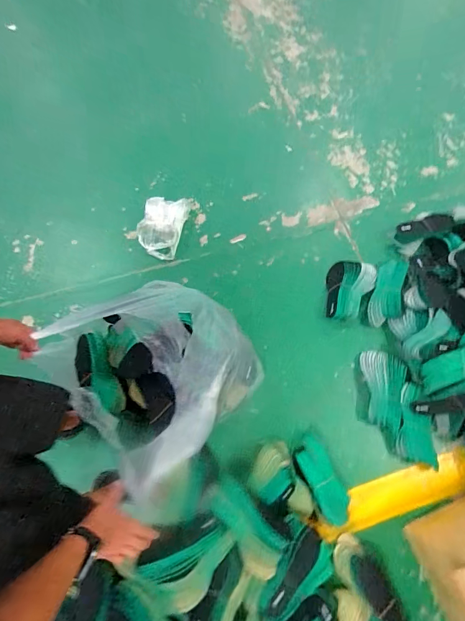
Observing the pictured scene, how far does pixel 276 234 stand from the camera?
1626mm

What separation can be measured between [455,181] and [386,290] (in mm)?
762

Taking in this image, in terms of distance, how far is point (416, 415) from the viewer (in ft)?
4.336

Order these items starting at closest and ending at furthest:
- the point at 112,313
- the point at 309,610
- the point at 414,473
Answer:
the point at 112,313 < the point at 309,610 < the point at 414,473

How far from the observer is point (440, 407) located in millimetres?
1273

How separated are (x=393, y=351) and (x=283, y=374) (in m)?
0.450

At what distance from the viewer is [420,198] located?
178.3 cm

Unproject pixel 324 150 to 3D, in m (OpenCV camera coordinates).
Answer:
(0.480, -0.839, 1.828)

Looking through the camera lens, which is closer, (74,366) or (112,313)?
(112,313)

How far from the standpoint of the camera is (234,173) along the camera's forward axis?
5.904 feet

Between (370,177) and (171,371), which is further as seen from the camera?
(370,177)

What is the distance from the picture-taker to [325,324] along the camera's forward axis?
1.461 m

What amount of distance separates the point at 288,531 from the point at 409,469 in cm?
57.9

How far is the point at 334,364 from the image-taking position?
1.412 metres

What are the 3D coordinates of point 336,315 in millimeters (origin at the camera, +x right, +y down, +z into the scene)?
(438, 20, 1469)

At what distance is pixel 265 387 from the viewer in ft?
4.489

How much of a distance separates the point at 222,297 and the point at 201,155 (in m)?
0.945

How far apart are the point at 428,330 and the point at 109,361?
3.963ft

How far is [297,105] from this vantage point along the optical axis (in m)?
1.912

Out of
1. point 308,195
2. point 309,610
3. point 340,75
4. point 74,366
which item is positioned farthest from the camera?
point 340,75

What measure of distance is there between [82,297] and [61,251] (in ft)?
0.875

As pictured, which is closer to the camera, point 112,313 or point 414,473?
point 112,313

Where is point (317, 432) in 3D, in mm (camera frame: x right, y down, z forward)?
(321, 459, 1310)
